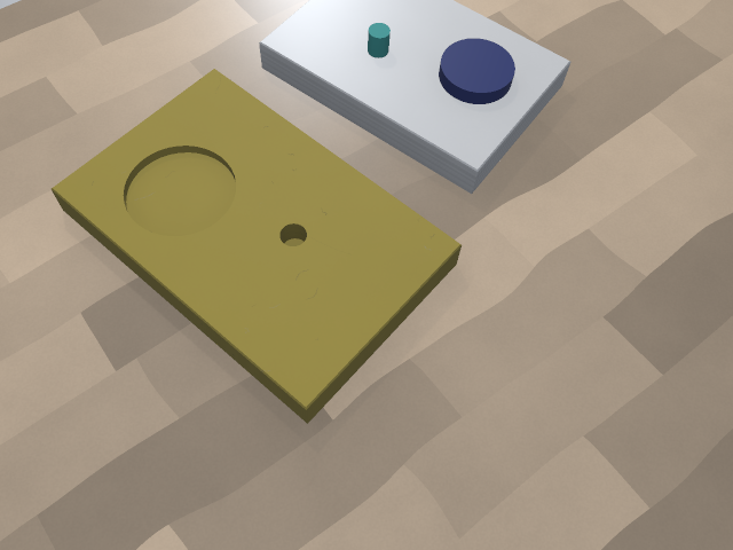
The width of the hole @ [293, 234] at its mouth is 0.009 m.
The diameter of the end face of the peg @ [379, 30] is 0.008 m.
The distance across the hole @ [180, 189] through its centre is 0.038 m.
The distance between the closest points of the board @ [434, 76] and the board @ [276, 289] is 0.021 m.
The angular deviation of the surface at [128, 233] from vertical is 90 deg.
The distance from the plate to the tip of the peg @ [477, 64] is 0.006 m.
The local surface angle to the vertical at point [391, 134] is 0 deg.
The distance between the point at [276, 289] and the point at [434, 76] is 0.108 m.
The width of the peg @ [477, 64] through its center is 0.028 m.
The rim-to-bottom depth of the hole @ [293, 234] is 0.009 m.
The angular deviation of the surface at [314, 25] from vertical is 90 deg.
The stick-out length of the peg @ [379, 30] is 0.010 m.
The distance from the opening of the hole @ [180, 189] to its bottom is 0.004 m.
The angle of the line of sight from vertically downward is 29 deg.
